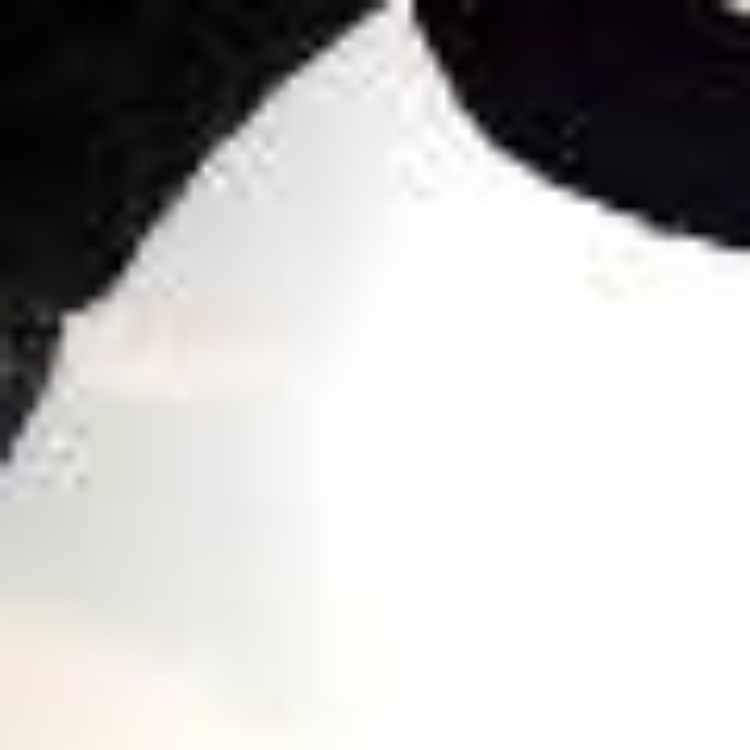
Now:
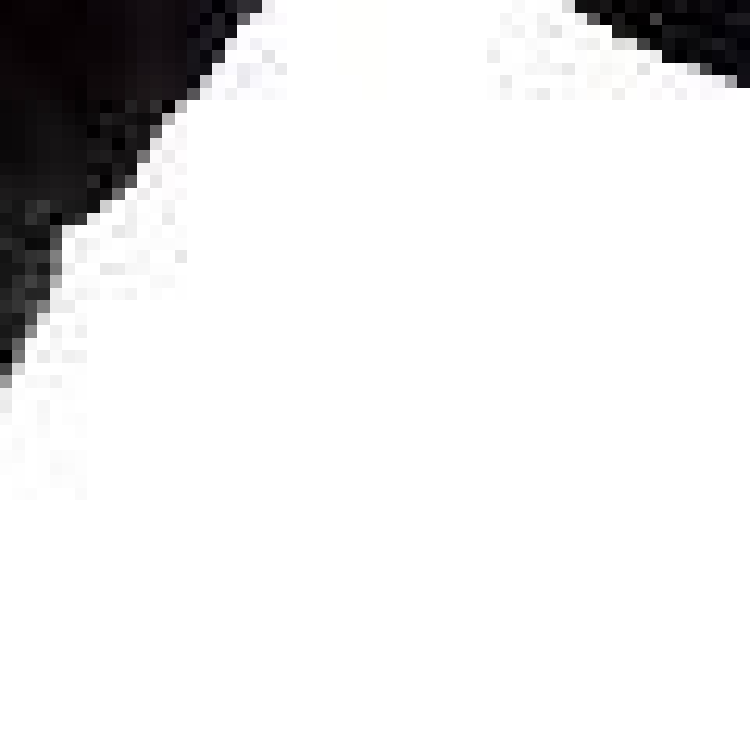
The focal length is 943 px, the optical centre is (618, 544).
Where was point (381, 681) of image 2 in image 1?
out of view
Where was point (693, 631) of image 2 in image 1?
out of view
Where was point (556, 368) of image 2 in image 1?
out of view
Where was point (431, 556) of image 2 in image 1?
out of view
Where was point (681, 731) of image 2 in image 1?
out of view
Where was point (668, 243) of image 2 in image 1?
out of view
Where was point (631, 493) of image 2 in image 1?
out of view
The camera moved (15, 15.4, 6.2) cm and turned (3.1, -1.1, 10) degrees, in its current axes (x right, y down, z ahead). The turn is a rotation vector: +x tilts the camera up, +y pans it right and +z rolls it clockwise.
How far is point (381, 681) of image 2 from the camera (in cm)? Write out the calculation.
In image 1: out of view, so can't triangulate
Depth by eye ≈ 19.4 cm
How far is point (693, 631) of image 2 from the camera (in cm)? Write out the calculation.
In image 1: out of view, so can't triangulate
Depth by eye ≈ 22.0 cm
